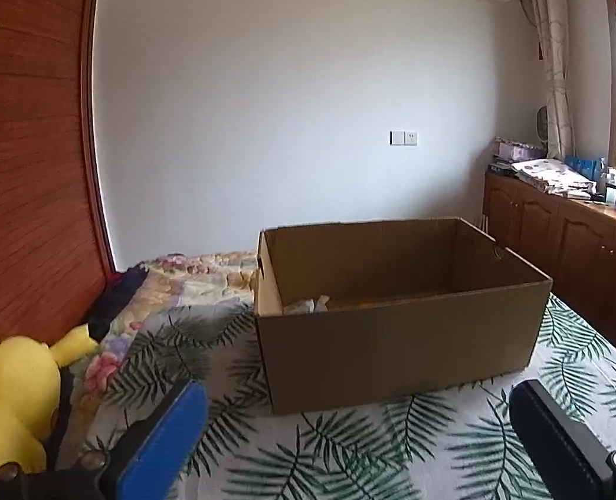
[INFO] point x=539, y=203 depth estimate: 1.6 m
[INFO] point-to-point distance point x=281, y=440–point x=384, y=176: 2.0 m
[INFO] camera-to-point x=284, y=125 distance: 2.0 m
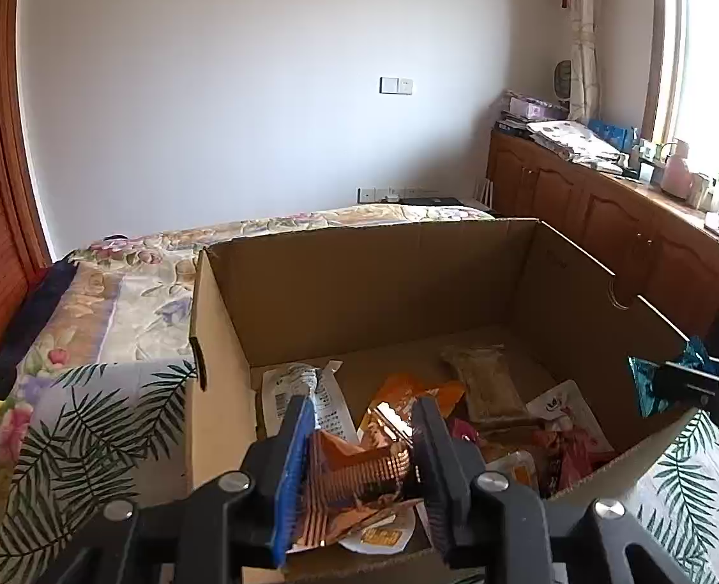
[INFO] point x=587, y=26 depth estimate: 1.3 m
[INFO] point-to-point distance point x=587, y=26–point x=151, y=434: 2.2 m
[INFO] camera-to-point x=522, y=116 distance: 1.7 m
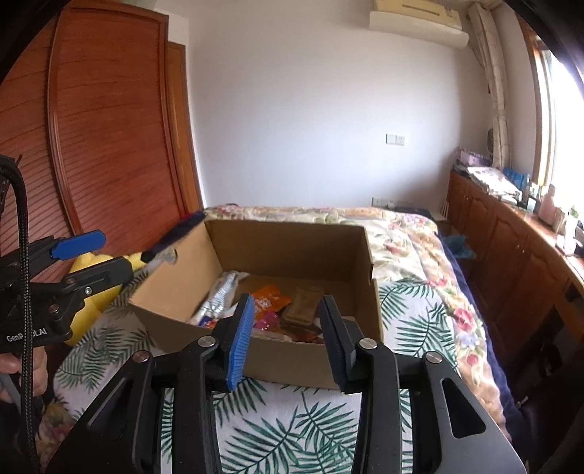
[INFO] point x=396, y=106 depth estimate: 1.5 m
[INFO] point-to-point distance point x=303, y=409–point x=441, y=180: 2.2 m
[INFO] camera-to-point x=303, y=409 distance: 0.2 m
